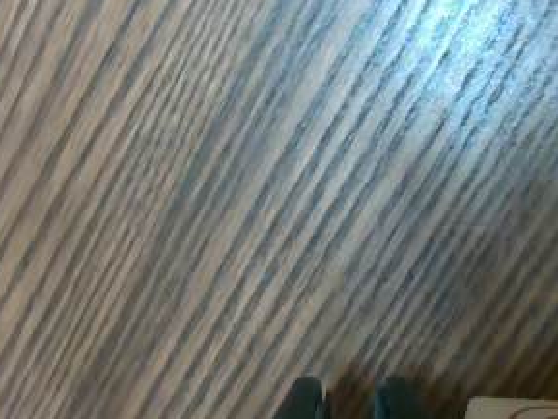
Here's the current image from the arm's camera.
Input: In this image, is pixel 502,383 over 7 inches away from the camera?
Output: nope
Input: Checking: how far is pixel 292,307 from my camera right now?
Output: Estimated at 4.3 inches.
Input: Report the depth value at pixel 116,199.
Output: Looks like 4.8 inches.
